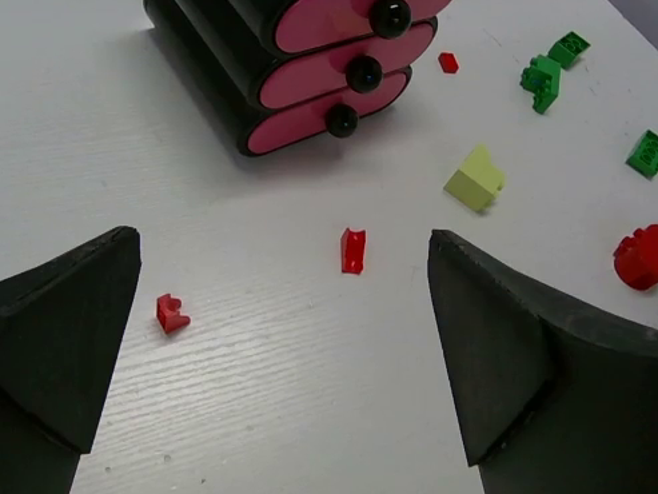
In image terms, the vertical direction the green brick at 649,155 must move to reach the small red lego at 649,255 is down.
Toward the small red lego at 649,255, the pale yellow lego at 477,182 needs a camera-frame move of 156 millimetres to the right, 66 millimetres down and 3 millimetres back.
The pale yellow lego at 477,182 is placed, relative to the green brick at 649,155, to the left in this shot.
